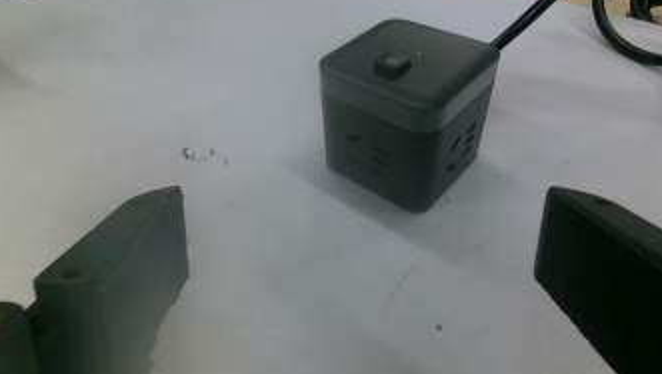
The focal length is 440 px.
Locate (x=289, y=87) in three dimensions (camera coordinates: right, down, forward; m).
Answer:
(-0.027, -0.064, 0.274)

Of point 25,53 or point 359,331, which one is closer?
point 359,331

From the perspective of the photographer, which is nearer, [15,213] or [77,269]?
[77,269]

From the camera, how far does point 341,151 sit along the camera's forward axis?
0.661ft

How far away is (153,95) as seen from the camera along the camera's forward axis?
10.93 inches

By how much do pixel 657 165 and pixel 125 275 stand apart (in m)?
0.235

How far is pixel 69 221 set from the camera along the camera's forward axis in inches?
7.98

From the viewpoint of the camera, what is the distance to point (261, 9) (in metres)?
0.364

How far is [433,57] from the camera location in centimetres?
17.8

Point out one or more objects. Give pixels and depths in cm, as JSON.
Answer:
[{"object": "dark socket cube", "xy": [409, 125], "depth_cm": 16.3}]

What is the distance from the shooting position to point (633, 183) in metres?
0.201

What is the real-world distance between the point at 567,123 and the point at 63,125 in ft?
0.954

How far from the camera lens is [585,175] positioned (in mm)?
206

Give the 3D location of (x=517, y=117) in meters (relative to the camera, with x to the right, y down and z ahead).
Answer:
(0.102, -0.039, 0.241)

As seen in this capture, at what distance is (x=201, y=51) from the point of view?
31.7 cm

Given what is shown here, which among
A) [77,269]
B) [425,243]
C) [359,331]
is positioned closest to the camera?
[77,269]

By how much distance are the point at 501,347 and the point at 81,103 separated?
276mm

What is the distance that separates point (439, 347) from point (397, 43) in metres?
0.124
